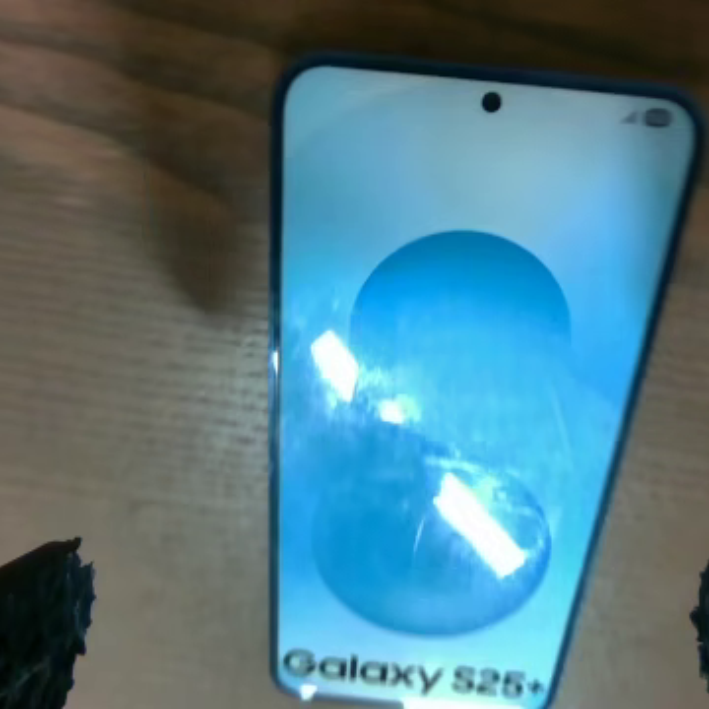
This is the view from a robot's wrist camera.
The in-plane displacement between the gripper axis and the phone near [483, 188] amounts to 15 millimeters to the right and 49 millimeters up.
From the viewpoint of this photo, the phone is 111 millimeters away.
